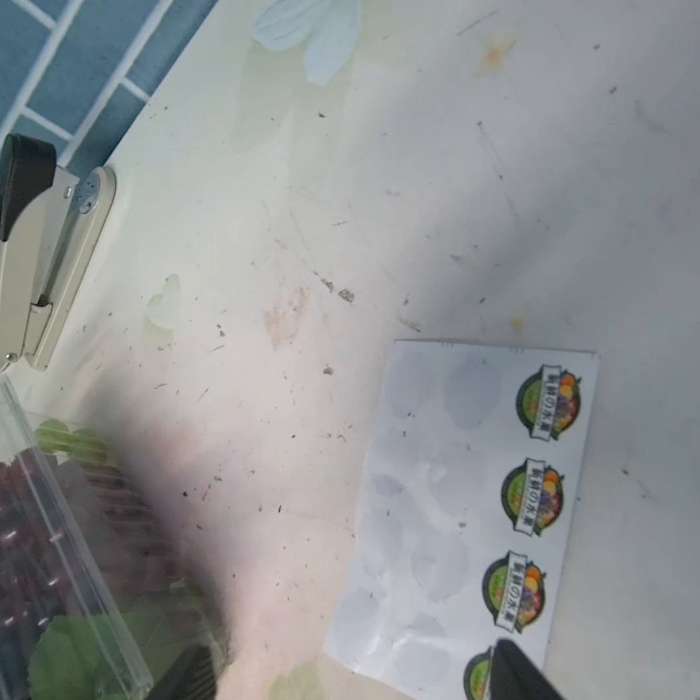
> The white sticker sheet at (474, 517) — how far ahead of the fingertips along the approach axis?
The white sticker sheet at (474, 517): 6 centimeters.
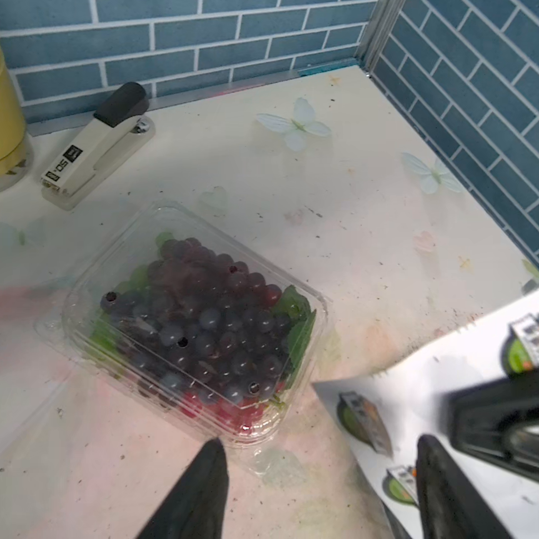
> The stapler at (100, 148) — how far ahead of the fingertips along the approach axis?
The stapler at (100, 148): 33 centimeters.
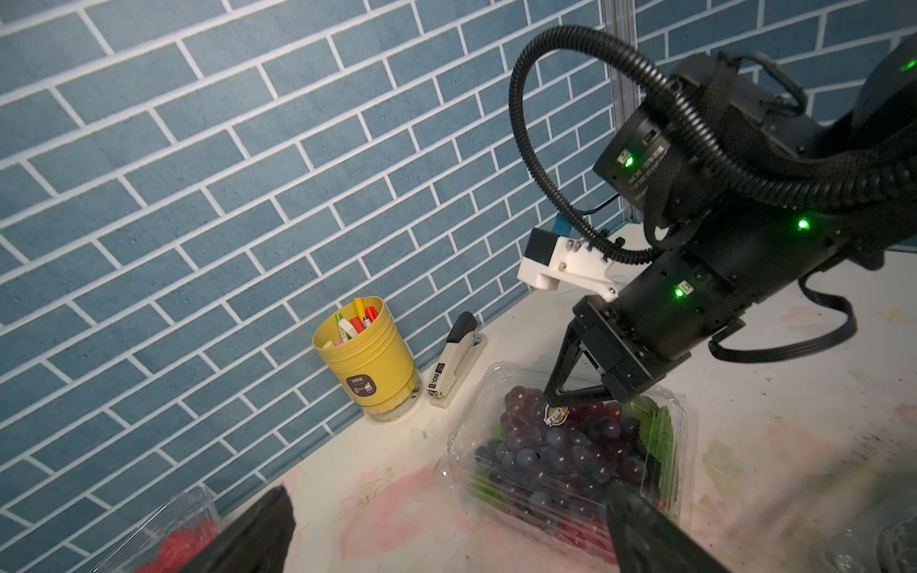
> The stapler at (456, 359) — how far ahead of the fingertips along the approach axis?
The stapler at (456, 359): 35 centimeters.
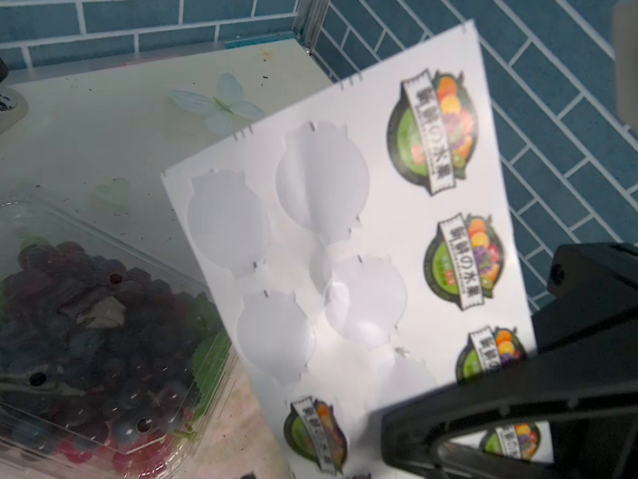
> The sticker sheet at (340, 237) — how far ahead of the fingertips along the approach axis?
The sticker sheet at (340, 237): 2 centimeters.
